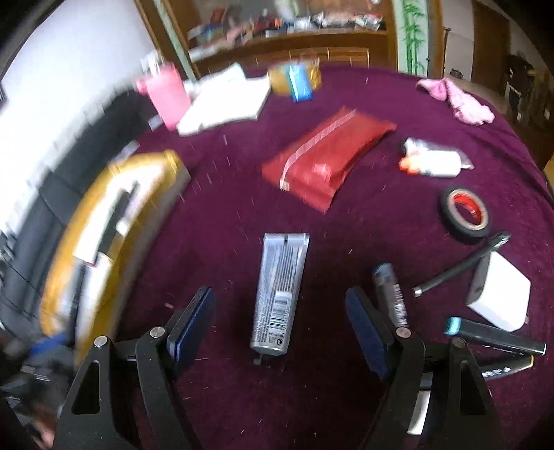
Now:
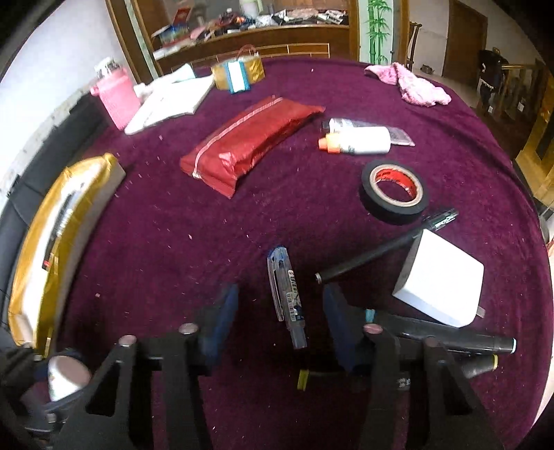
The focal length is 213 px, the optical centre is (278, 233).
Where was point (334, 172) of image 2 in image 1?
[415, 193]
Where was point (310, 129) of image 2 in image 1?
[385, 146]
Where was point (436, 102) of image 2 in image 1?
[484, 121]
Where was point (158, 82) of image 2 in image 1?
[206, 82]
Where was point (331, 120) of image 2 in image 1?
[409, 141]
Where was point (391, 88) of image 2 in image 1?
[442, 104]
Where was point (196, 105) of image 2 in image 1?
[259, 110]
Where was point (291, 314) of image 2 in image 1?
[399, 324]
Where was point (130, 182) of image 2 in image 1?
[198, 187]
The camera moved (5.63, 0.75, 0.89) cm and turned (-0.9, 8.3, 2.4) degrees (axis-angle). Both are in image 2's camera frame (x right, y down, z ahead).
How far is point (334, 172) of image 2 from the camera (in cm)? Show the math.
Same point in image 1: (415, 193)
Lens distortion: too large to triangulate
Depth by eye: about 18.5 cm
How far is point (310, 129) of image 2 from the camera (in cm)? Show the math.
Same point in image 1: (385, 146)
Lens distortion: too large to triangulate
Depth by eye: about 22.7 cm
